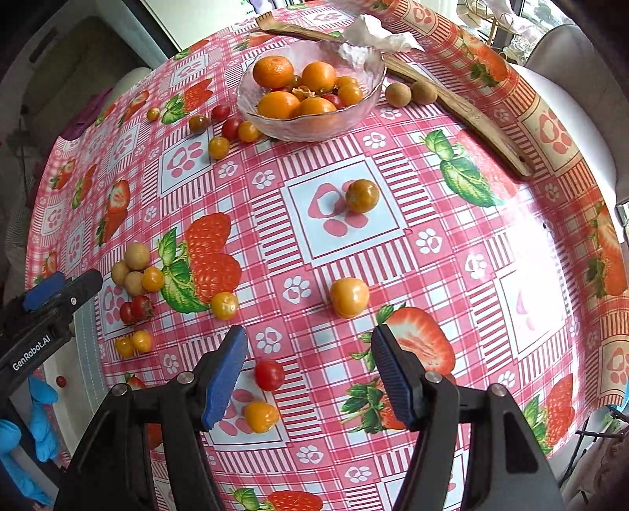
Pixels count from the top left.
teleop here, will the orange fruit at pixel 349,296 fit between the pads at 10 millimetres open?
no

Kindly provide the distance between the wooden strip at pixel 483,122 and the red cherry tomato at pixel 269,375.
That's roughly 276 millimetres.

